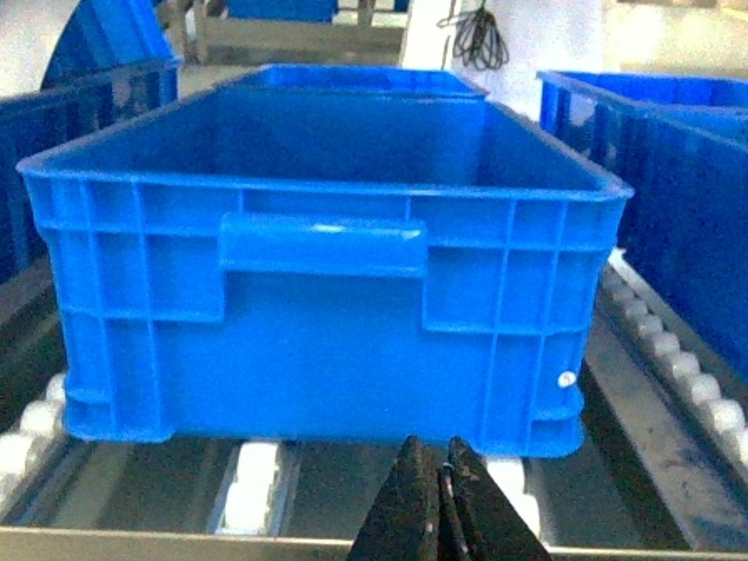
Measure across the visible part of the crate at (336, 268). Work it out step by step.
Real size ≈ 29.2 cm
Opposite edges: (52, 258), (596, 278)
Apparent size = √((596 − 52)² + (278 − 258)²) = 544 px
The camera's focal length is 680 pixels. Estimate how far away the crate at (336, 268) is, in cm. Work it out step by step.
Depth = focal length × real size ÷ apparent size = 680 × 29.2 ÷ 544 = 36.5 cm
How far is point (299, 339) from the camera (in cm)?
37.7
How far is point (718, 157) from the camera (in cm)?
55.1
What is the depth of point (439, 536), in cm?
8.1
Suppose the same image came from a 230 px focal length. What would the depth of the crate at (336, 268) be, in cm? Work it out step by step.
Depth = focal length × real size ÷ apparent size = 230 × 29.2 ÷ 544 = 12.3 cm
